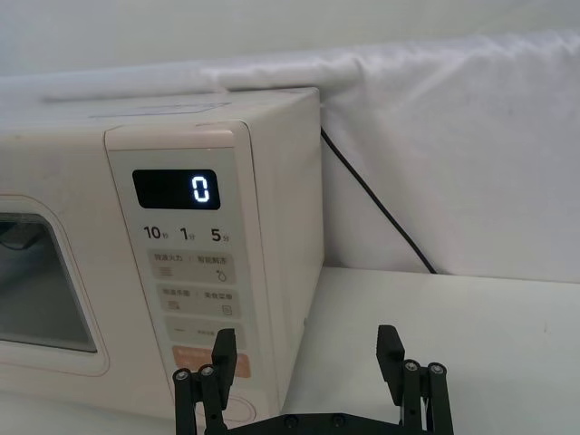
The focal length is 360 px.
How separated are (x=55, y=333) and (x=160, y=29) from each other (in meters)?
0.470

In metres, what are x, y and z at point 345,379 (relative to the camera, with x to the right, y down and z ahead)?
(0.055, 0.155, 0.345)

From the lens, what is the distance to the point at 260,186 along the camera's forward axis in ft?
0.709

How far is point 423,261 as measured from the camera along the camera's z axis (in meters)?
0.501

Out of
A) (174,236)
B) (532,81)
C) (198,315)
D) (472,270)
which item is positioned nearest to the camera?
(174,236)

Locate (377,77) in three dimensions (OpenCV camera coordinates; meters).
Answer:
(0.101, -0.164, 0.409)

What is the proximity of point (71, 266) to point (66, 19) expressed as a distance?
0.534 meters

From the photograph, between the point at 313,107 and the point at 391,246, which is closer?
the point at 313,107

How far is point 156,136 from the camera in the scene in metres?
0.194

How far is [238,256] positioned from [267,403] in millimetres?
126

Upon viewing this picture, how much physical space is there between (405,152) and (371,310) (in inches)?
7.81

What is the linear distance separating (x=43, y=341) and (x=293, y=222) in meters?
0.236

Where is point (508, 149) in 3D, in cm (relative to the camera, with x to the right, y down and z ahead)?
(25.1, -8.0, 40.5)

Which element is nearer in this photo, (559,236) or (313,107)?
(313,107)

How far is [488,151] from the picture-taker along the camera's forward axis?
1.351ft

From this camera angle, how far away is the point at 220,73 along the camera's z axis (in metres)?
0.445

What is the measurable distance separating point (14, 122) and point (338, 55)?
0.324 m

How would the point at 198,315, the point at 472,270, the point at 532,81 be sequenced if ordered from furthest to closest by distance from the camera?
the point at 472,270, the point at 532,81, the point at 198,315

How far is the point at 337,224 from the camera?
0.514m

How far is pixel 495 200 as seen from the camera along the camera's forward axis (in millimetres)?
434

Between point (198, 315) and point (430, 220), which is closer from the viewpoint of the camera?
point (198, 315)

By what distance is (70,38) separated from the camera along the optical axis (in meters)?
0.592

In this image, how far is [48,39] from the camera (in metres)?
0.601
